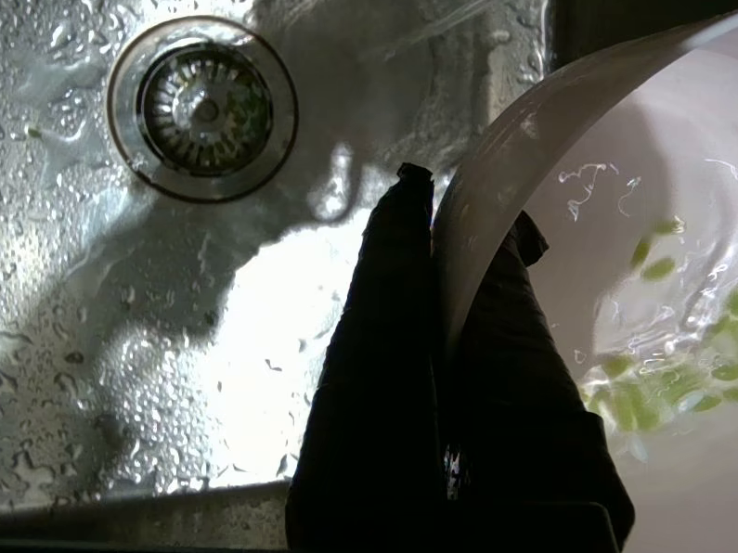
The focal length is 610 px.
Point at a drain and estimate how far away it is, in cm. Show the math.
Location: (202, 97)
Opposite edges: (108, 109), (295, 109)
Size in pixels = 295 - 108 = 187 px
True size ~ 12.3 cm
Distance = focal length * true size / size in pixels = 610 * 12.3 / 187 = 40.1 cm
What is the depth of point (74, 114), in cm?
39.3
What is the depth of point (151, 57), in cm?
39.6
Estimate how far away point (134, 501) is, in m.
0.438
